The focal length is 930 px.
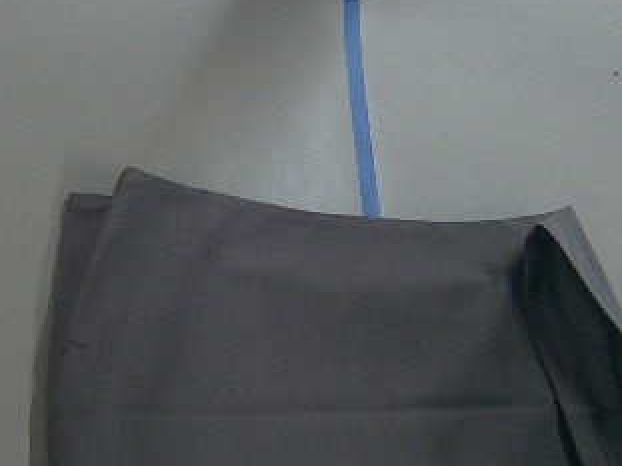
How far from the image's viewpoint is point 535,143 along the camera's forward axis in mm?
558

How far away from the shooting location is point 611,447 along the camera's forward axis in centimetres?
48.3

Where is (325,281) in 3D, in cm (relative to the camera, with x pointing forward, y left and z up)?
(46.2, -0.7, -2.4)

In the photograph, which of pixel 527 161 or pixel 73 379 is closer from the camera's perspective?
pixel 73 379

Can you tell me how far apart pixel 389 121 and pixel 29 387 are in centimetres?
24.8

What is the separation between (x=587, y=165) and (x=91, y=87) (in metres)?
0.295

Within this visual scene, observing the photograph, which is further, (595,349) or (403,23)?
(403,23)

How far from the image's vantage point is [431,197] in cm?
51.1

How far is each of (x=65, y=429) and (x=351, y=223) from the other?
18.2 centimetres

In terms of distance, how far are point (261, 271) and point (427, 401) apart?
0.102 meters

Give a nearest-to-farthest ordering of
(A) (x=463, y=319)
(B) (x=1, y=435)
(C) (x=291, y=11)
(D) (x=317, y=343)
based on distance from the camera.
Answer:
(B) (x=1, y=435), (D) (x=317, y=343), (A) (x=463, y=319), (C) (x=291, y=11)

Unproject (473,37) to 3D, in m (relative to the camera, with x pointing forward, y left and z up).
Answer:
(0.576, -0.098, 0.119)

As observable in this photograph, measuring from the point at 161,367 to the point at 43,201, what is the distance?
0.095 m

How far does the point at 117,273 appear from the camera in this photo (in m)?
0.418

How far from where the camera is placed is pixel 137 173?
1.446 feet

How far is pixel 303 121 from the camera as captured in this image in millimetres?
499

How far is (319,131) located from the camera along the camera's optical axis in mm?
501

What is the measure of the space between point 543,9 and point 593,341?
0.758ft

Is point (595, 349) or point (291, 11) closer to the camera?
point (595, 349)

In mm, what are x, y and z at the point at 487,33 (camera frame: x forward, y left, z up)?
(582, -107, 122)

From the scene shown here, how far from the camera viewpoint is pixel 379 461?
0.431 meters

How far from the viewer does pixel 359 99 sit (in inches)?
20.51

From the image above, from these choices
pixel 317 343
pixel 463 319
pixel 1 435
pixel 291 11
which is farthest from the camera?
pixel 291 11
